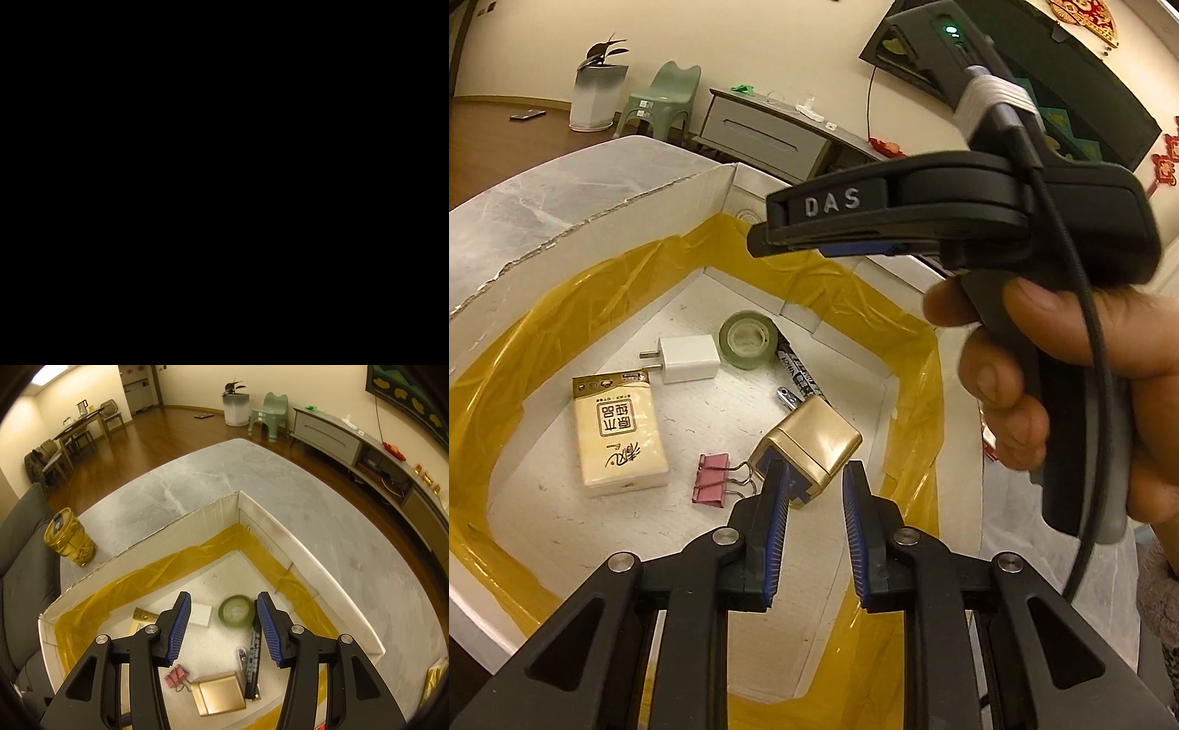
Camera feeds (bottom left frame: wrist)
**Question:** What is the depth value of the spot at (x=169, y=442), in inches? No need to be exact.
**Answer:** 64

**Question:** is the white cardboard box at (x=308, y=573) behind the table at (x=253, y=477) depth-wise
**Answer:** no

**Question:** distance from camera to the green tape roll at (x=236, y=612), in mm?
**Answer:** 222

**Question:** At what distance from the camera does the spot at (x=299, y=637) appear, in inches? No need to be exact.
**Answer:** 3

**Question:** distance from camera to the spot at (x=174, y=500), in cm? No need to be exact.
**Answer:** 36

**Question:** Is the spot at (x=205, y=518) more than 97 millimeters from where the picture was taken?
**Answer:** yes

